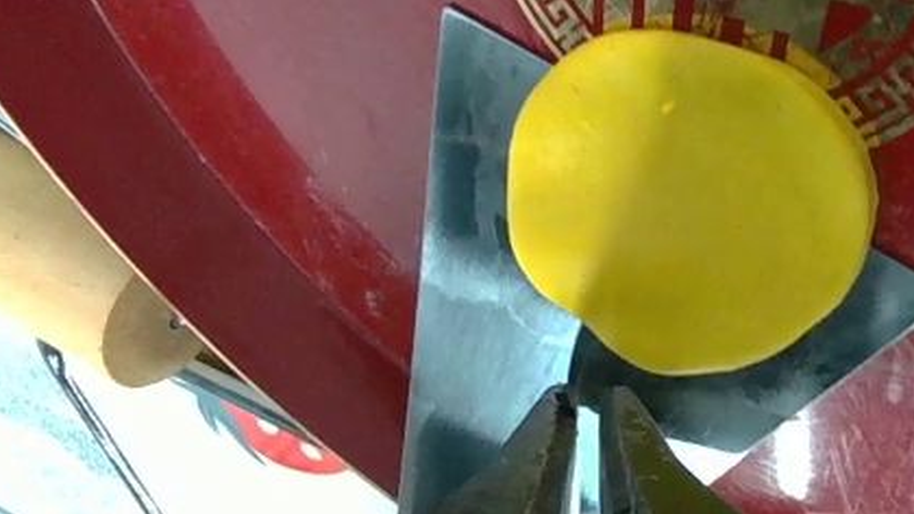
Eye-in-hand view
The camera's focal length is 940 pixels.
width of the dough at (690, 170) = 0.05 meters
